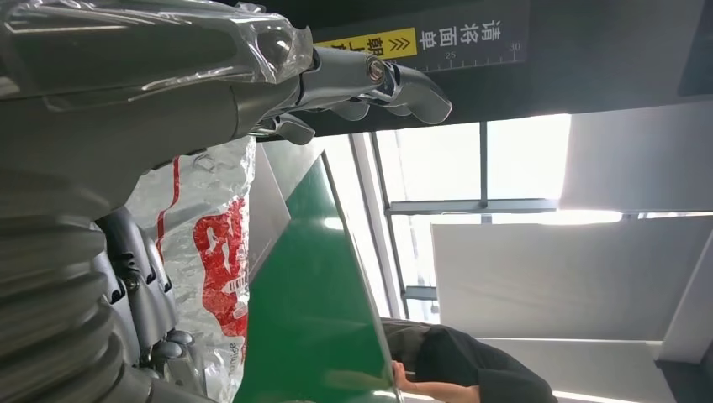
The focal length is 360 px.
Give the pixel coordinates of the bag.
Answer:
[220,253]

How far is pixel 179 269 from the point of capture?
227 mm

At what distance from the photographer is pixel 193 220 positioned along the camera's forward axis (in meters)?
0.234

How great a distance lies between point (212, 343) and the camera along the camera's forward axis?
243mm
